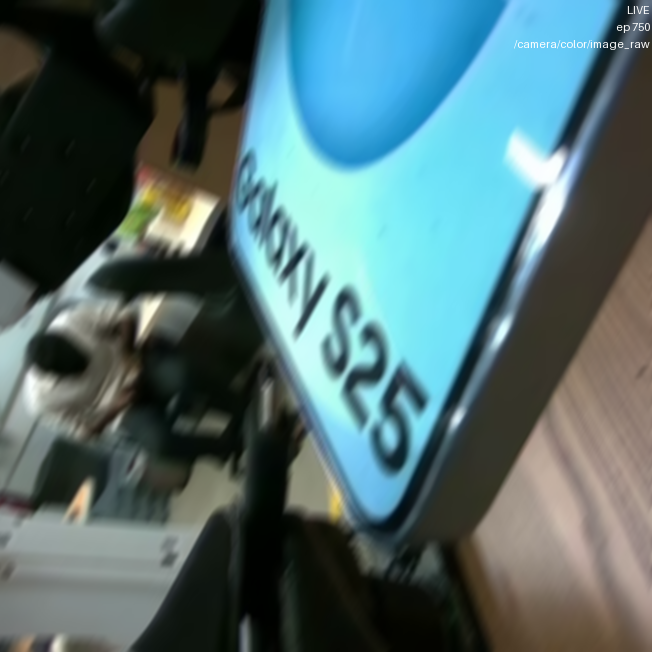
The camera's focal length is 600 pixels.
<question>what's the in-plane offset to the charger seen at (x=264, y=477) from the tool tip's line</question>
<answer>0.1 cm right, 1.4 cm up.</answer>
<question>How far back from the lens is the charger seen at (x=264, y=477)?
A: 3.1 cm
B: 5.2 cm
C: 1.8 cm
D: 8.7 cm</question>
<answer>D</answer>
